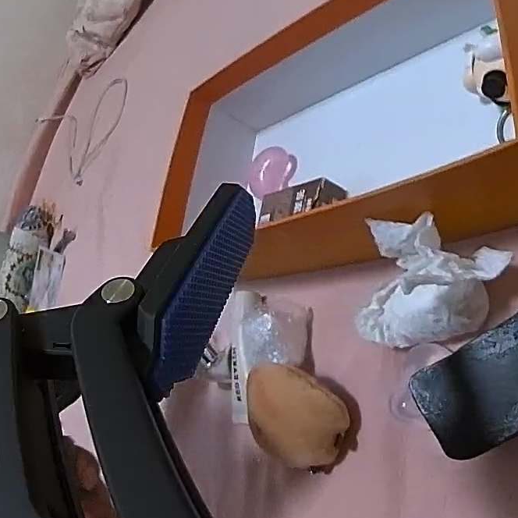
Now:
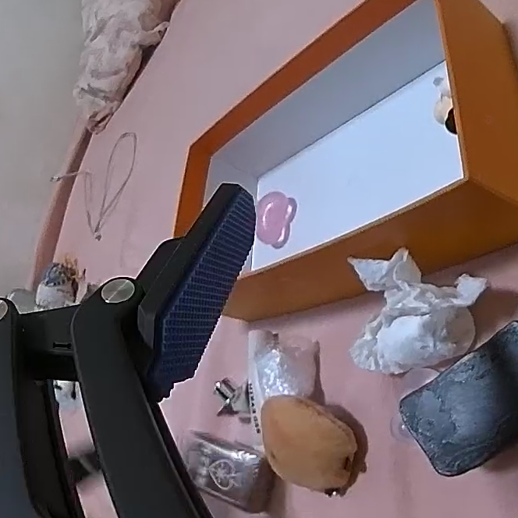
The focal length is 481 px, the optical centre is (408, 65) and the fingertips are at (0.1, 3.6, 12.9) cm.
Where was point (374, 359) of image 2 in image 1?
[380, 330]
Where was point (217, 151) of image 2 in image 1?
[218, 100]
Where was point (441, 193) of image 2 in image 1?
[475, 158]
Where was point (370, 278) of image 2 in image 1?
[388, 242]
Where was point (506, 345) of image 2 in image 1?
out of view
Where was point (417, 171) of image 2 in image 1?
[441, 136]
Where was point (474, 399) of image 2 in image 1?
[493, 379]
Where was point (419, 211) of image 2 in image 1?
[444, 177]
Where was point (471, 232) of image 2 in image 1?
[491, 204]
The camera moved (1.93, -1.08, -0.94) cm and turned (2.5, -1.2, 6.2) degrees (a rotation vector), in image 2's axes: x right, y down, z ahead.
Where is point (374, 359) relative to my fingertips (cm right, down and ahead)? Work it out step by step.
Same point in image 1: (380, 330)
Lens distortion: too large to triangulate
Depth by eye ≈ 18.4 cm
Right of the camera ≈ -1.5 cm
Down from the camera ≈ 13.0 cm
Offset = (right, down, depth) − fingertips = (-1.5, 13.0, 18.4) − (0.1, 3.6, 12.9) = (-1.6, 9.4, 5.5) cm
Would the fingertips close on that exact spot? no
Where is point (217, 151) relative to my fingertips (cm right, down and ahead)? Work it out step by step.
Same point in image 1: (218, 100)
Lens distortion: too large to triangulate
Depth by eye ≈ 34.5 cm
Right of the camera ≈ -14.7 cm
Down from the camera ≈ 6.6 cm
Offset = (right, down, depth) − fingertips = (-14.7, 6.6, 34.5) − (0.1, 3.6, 12.9) = (-14.8, 3.0, 21.6) cm
Would the fingertips close on that exact spot? no
